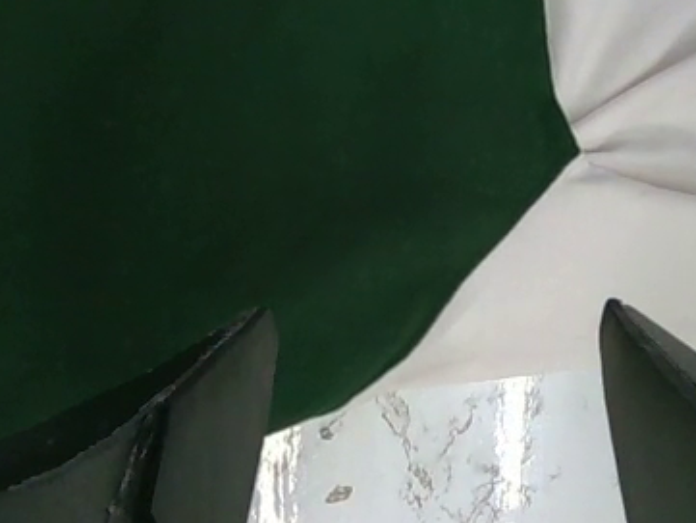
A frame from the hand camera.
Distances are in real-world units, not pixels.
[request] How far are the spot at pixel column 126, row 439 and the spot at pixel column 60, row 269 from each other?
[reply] Roughly 6.8 inches.
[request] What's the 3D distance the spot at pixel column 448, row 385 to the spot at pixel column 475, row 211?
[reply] Roughly 2.9 inches.
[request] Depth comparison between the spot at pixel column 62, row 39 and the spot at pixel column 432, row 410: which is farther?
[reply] The spot at pixel column 432, row 410.
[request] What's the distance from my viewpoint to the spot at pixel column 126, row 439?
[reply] Roughly 3.5 inches.
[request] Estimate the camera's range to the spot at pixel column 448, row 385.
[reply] Roughly 12.3 inches.
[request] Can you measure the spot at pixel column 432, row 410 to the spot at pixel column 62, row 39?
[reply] Roughly 7.5 inches.
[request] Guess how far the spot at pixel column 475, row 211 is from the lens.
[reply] Roughly 11.6 inches.
